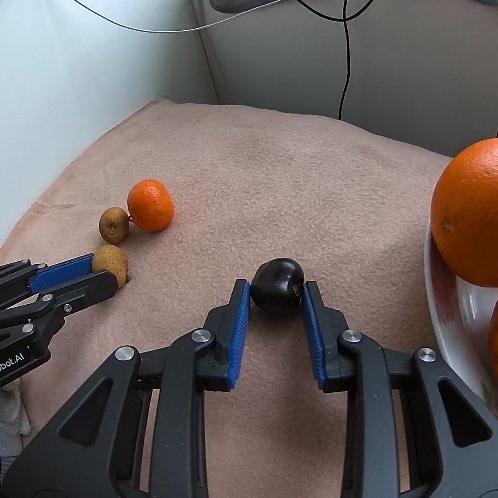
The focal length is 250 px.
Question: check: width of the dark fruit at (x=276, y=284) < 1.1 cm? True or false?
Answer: false

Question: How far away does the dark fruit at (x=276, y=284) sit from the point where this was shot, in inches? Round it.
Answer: ~4 in

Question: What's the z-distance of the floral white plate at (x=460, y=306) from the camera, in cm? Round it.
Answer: ~9 cm

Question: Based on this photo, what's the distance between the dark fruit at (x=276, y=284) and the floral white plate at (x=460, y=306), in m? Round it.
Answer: ~0.09 m

